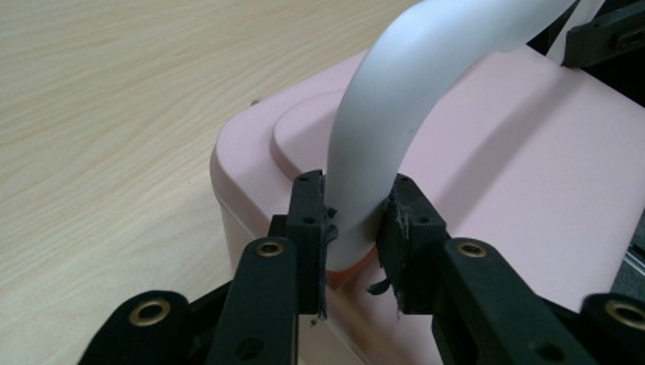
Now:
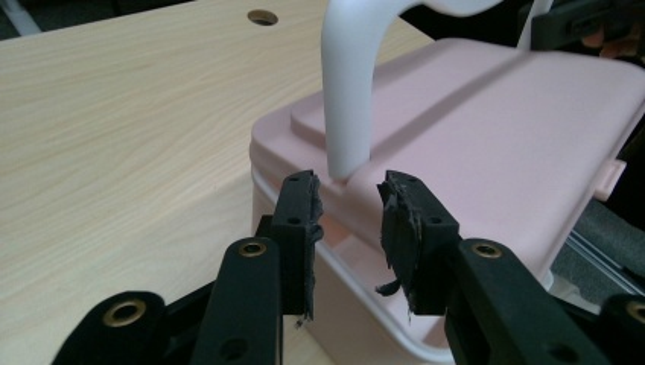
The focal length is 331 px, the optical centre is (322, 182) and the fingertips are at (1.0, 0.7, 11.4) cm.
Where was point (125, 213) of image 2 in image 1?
[82, 217]
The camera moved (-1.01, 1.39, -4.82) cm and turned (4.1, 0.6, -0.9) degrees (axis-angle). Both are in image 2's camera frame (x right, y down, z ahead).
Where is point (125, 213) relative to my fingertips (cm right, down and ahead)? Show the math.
Match in image 1: (82, 217)
Lens distortion: small
Without the rotation = (82, 217) rotated by (-4.1, -0.6, 0.9) degrees = (74, 238)
Shift in x = 74 - 125 = -51 px
Pixels from centre = 74 - 322 = -248 px
Depth = (focal length * move right - pixels from centre * move ahead) / shift = (331 * (-1.01) - (-248) * (-4.82)) / (-51) = (-334.31 - 1195.36) / (-51) = -1529.67 / (-51) = 30.0 cm
Right of the camera = (x - centre x) * depth / focal length = (125 - 322) * 30.0 / 331 = -17.9 cm
Down from the camera = (y - centre y) * depth / focal length = (213 - 182) * 30.0 / 331 = 2.8 cm
Offset = (right, down, depth) - fingertips = (-17.9, 2.8, 30.0) - (1.0, 0.7, 11.4) = (-18.9, 2.1, 18.6) cm
If I closed now, would that point be between the fingertips? no
